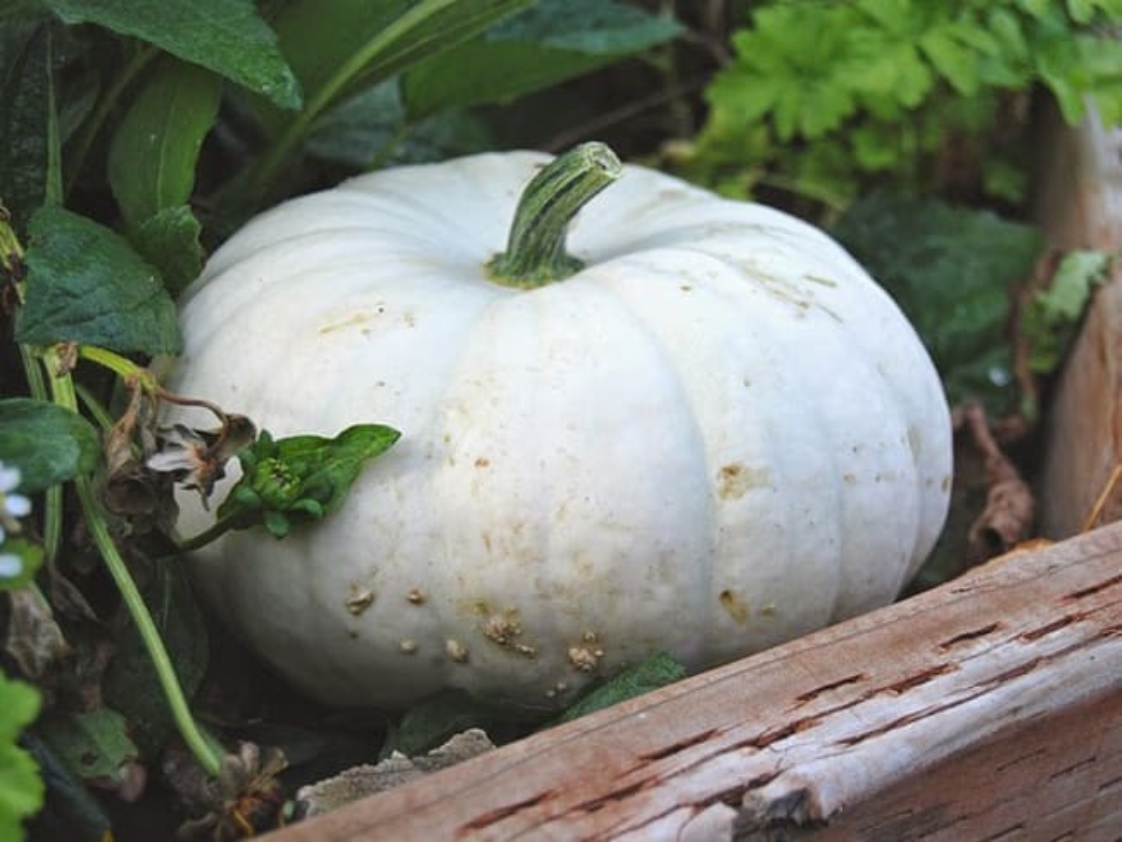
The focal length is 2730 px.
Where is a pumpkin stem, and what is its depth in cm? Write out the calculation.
Position in the image: (553, 216)
Edges: (510, 285), (598, 142)
Size in the image = sqrt((598 - 510)**2 + (285 - 142)**2) = 168 px
Real size ~ 5.1 cm
Distance = focal length * real size / size in the image = 2730 * 5.1 / 168 = 82.9 cm
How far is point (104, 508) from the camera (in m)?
0.74
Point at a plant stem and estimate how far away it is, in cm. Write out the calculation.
Position in the image: (135, 601)
Edges: (45, 359), (208, 773)
Size in the image = sqrt((208 - 45)**2 + (773 - 359)**2) = 445 px
Real size ~ 11.8 cm
Distance = focal length * real size / size in the image = 2730 * 11.8 / 445 = 72.4 cm
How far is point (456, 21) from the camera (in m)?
0.85
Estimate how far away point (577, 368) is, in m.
0.79
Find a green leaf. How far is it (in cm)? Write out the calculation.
Position in the image: (950, 283)
Edges: (882, 194), (1017, 404)
Size in the image = sqrt((1017 - 882)**2 + (404 - 194)**2) = 250 px
Real size ~ 9.7 cm
Distance = focal length * real size / size in the image = 2730 * 9.7 / 250 = 105.9 cm
